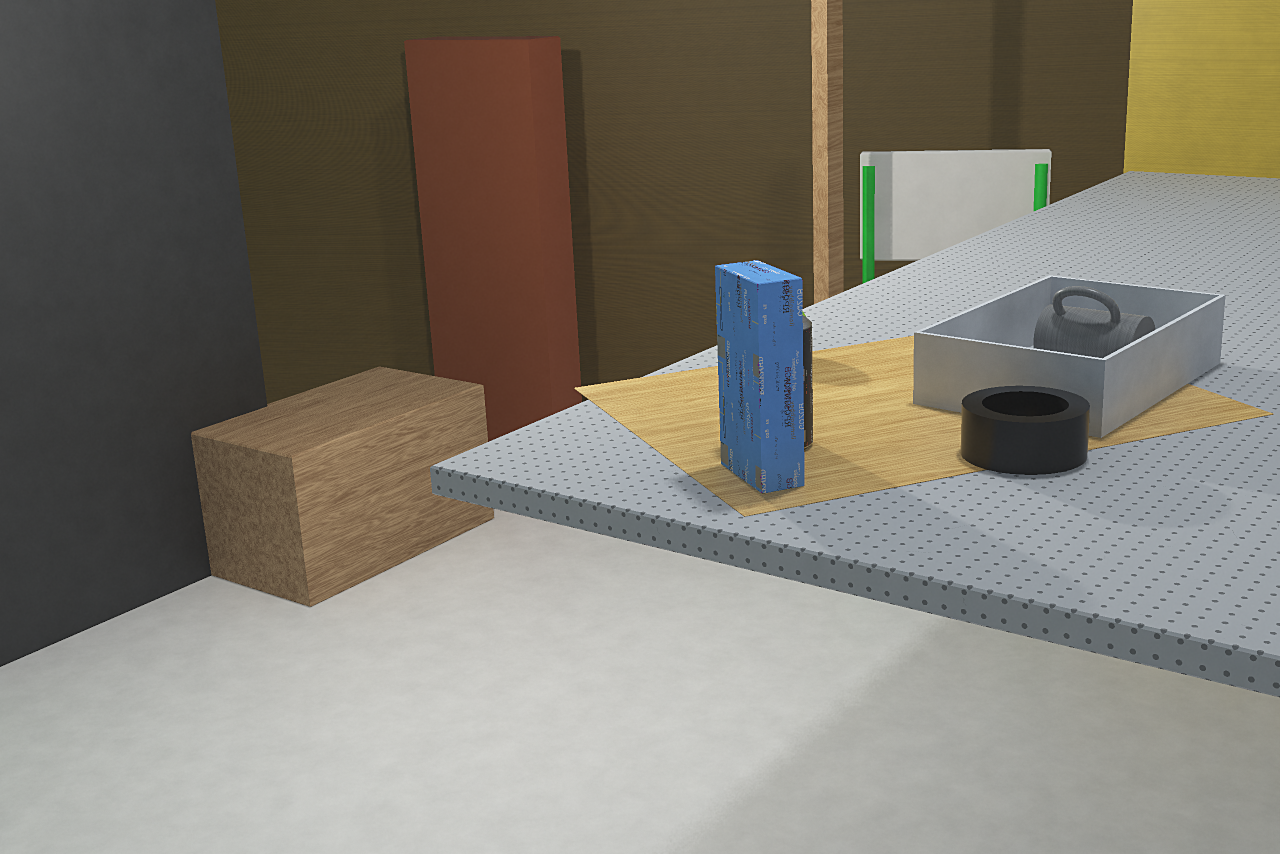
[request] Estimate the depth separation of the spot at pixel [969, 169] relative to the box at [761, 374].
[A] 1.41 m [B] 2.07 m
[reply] B
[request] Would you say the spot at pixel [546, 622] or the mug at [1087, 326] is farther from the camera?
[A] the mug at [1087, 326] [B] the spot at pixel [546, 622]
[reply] B
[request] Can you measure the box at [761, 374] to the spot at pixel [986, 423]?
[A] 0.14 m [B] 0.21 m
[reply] B
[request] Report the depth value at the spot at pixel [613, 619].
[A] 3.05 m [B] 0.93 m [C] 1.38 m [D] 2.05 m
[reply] A
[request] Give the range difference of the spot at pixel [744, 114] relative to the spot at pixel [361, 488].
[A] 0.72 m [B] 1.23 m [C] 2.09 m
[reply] A
